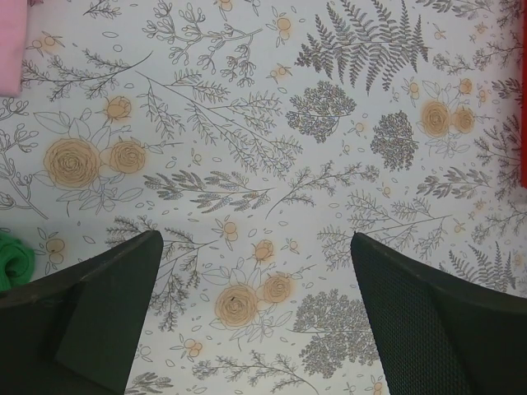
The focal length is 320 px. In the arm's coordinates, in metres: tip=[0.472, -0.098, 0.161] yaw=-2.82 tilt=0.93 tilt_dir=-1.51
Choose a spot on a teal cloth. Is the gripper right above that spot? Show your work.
Teal cloth: at (17, 258)
Spot straight below the gripper: (204, 222)
Offset right in the picture ~ -0.130 m
Offset up in the picture ~ -0.021 m
Picture right, in the arm's axes = (cos(yaw), sin(yaw)) = (cos(-2.82), sin(-2.82)) = (-0.949, -0.316)
Picture up, in the arm's axes = (-sin(yaw), cos(yaw)) = (0.316, -0.949)
Move = offset right * picture right + offset up * picture up = -0.130 * (-0.949, -0.316) + (-0.021) * (0.316, -0.949) = (0.117, 0.061) m
New position = tip + move = (0.472, -0.098) + (0.117, 0.061) = (0.589, -0.037) m
Distance to move = sqrt(0.117**2 + 0.061**2) = 0.132 m
Lined up (within 0.02 m)? 0.132 >= 0.02, so no
